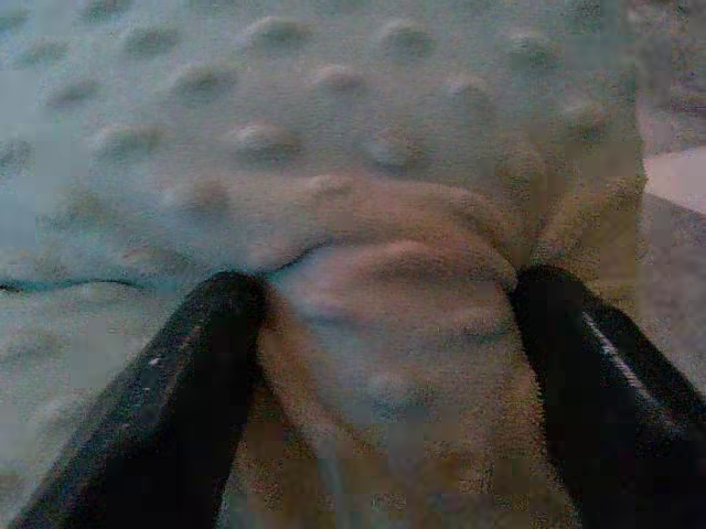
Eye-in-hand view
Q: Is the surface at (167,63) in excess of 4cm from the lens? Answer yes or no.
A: yes
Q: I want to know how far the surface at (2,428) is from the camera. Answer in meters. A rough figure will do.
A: 0.08m.
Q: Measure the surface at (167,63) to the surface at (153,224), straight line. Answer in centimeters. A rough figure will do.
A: I get 4cm.
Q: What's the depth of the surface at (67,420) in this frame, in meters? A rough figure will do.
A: Roughly 0.08m from the viewpoint.
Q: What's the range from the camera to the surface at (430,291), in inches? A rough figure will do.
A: About 3in.
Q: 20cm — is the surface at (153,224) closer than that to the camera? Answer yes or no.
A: yes
